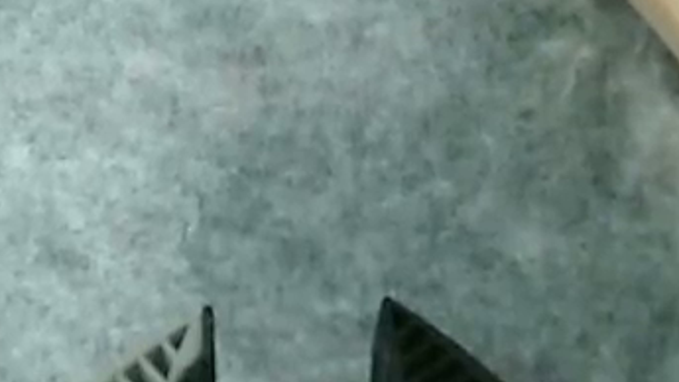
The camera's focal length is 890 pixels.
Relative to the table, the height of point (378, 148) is 0 inches.
